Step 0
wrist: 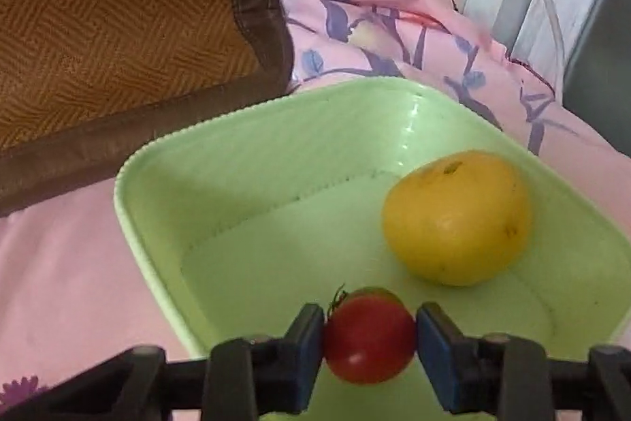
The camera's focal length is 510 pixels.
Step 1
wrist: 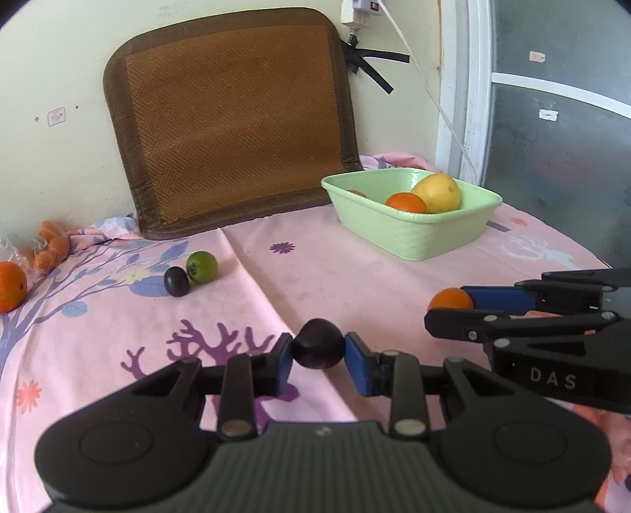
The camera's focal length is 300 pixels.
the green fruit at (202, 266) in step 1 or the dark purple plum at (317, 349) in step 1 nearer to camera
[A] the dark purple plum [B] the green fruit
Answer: [A] the dark purple plum
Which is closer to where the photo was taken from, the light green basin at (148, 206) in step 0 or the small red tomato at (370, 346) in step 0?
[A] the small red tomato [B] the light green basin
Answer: [A] the small red tomato
